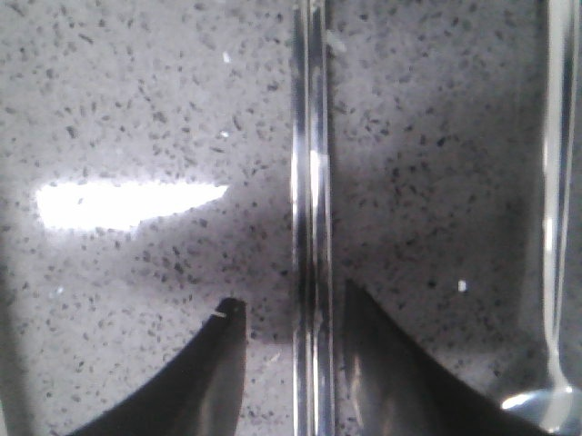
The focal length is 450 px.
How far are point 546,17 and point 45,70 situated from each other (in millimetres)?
130

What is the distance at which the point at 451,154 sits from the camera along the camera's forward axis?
0.122m

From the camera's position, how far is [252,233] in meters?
0.129

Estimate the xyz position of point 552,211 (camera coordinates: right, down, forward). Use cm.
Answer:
(7.3, 0.1, 12.5)

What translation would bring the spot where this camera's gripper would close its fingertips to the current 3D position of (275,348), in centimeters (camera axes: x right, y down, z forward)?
(-0.7, 1.1, 2.1)

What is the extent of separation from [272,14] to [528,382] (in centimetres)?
13.1

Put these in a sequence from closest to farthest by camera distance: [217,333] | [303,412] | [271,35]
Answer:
[217,333] → [271,35] → [303,412]

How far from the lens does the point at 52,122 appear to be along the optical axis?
0.402 ft

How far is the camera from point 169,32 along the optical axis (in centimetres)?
11.7

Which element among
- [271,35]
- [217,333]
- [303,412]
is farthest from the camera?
[303,412]

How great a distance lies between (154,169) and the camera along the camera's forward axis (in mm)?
125

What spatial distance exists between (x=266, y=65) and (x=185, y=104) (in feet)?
0.079

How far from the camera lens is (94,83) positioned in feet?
0.394

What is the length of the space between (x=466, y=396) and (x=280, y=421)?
0.089 meters

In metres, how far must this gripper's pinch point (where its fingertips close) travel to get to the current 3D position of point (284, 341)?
0.023

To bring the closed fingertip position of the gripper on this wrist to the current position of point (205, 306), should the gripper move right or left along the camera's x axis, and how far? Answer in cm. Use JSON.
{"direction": "left", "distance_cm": 2.8}

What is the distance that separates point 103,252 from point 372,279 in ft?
0.259

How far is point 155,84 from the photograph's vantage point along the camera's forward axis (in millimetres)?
120

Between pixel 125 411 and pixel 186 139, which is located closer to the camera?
pixel 125 411

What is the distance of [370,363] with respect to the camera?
0.089 metres

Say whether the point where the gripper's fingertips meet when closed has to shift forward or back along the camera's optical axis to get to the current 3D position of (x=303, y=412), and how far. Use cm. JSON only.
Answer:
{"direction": "forward", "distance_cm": 2.6}

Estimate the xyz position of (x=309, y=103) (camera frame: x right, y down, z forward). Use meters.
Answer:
(0.006, -0.028, 0.120)

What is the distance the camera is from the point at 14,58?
0.390ft

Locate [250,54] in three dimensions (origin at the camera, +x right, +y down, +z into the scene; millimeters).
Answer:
(-10, -40, 117)

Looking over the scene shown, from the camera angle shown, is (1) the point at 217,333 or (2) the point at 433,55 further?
(2) the point at 433,55

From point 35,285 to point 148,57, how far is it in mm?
75

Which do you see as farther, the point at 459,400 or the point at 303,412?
the point at 303,412
